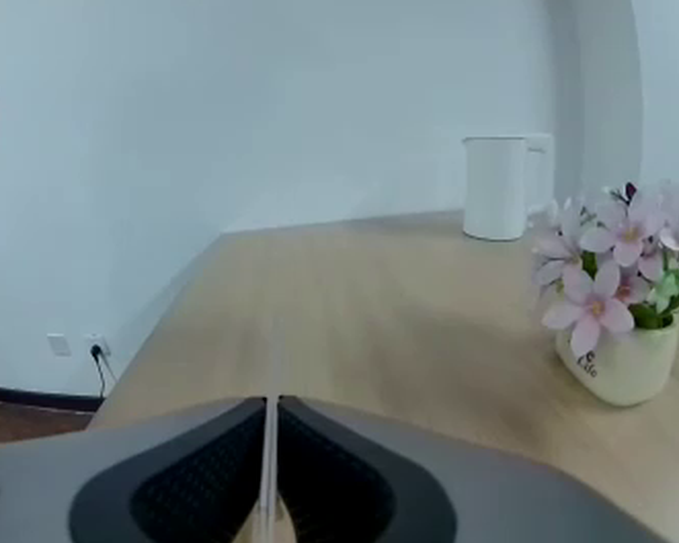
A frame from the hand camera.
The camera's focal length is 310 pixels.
depth from camera for point 288,119
Give it in cm. Tell me briefly.
About 79.8 centimetres.

depth from camera for point 304,261
Give it in cm. Tell me briefly.
About 62.4 centimetres.

depth from camera for point 474,91
Give it in cm. Tell me briefly.
About 85.1 centimetres.

